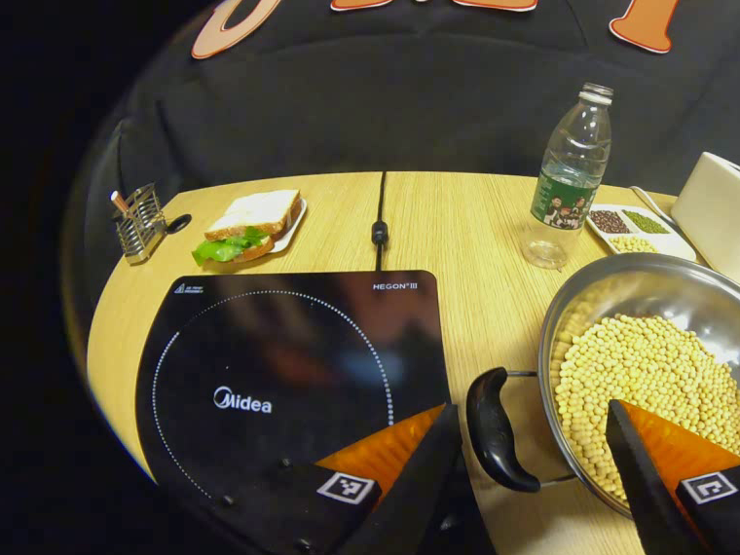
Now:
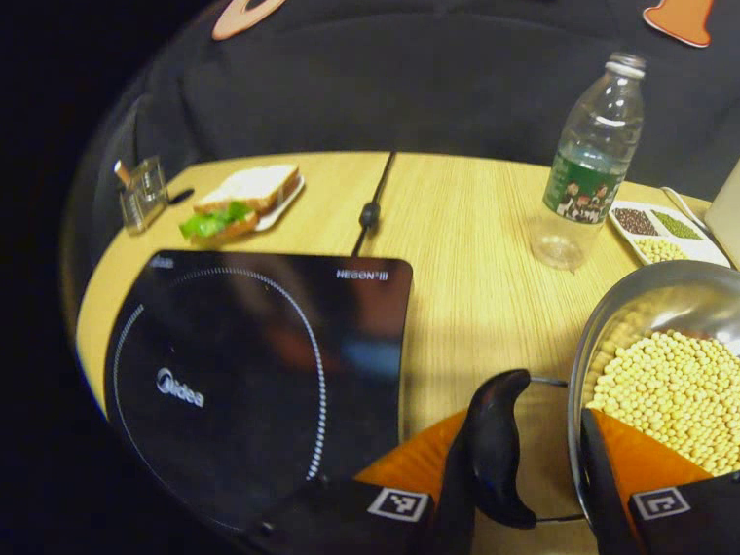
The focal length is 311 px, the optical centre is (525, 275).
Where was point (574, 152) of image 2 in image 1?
[555, 169]
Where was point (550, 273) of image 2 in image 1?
[541, 272]
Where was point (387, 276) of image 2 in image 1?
[416, 285]
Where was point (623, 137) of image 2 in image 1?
[595, 157]
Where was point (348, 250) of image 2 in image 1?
[367, 266]
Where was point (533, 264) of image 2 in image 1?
[525, 266]
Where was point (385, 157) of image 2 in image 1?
[377, 176]
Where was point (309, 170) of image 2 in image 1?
[307, 193]
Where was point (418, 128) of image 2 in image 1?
[405, 145]
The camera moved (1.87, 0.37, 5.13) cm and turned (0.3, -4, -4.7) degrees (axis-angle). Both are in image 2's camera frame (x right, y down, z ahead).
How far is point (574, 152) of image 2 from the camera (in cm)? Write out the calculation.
Match in image 1: (555, 169)
Lens distortion: too large to triangulate
Estimated depth ≈ 23.8 cm
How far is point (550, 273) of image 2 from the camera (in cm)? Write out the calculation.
Match in image 1: (541, 272)
Lens distortion: small
With the camera's turn undone = (541, 272) rotated by (-0.3, 4, 4.7) degrees = (563, 276)
Parallax in x = 563 − 550 = 13 px
Pixels from centre = 563 − 525 = 38 px
Depth = (focal length × move right − pixels from centre × move ahead) / parallax = (311 × 1.87 − 38 × 5.13) / 13 = (581.57 − 194.94) / 13 = 386.63 / 13 = 29.7 cm
